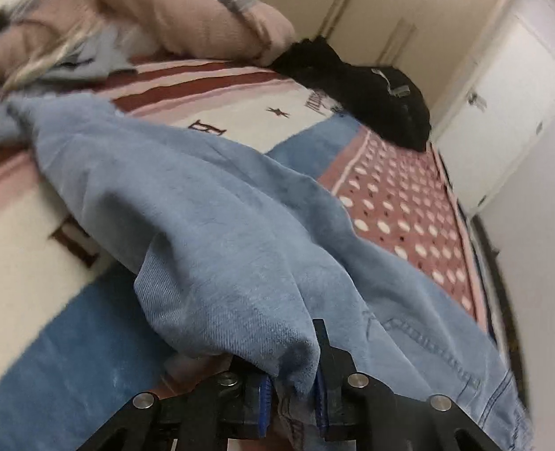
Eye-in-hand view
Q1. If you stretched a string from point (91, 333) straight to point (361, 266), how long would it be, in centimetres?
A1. It's about 20.0cm.

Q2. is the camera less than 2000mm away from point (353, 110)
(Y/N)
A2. Y

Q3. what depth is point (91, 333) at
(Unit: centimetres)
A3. Roughly 12.8cm from the viewpoint.

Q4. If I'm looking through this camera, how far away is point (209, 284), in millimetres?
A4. Around 92mm.

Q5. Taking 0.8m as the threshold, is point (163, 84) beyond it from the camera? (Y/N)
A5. N

